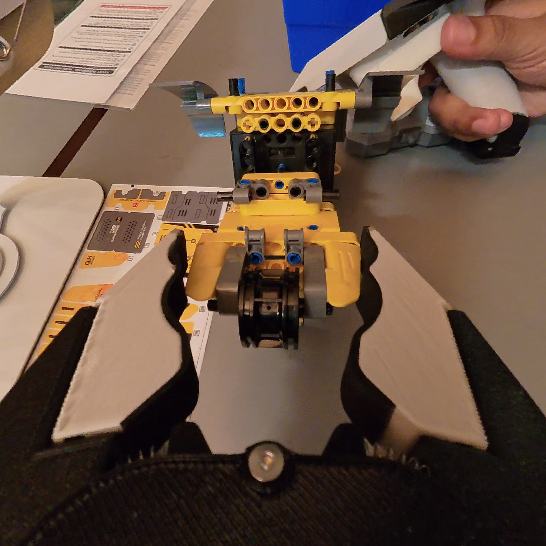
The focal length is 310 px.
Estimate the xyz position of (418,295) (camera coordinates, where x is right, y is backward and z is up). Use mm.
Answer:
(44, -95, -7)

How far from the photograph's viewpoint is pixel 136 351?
7.7 centimetres

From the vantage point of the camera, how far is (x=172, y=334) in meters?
0.081

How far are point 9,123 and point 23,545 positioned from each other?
466 millimetres

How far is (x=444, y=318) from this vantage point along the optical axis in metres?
0.087

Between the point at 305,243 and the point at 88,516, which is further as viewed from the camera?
the point at 305,243

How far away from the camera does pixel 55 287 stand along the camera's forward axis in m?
0.251

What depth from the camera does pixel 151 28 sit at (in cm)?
42.9

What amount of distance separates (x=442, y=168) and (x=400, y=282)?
0.738 feet

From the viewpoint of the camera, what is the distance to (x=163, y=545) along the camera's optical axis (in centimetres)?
4.4

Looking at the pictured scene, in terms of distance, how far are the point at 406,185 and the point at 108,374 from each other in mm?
269

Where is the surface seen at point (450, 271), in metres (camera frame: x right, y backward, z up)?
(0.131, -0.230, 0.002)

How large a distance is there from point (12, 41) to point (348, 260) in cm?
22.4

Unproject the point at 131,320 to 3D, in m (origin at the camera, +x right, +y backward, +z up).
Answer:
(-0.038, -0.085, -0.013)

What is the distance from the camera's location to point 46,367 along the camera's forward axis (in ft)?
0.238

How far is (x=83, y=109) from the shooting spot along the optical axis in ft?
1.179

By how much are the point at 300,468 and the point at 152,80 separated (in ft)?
1.443

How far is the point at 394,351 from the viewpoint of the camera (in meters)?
0.077

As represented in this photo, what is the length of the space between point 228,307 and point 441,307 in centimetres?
6.8

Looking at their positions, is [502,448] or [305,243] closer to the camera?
[502,448]
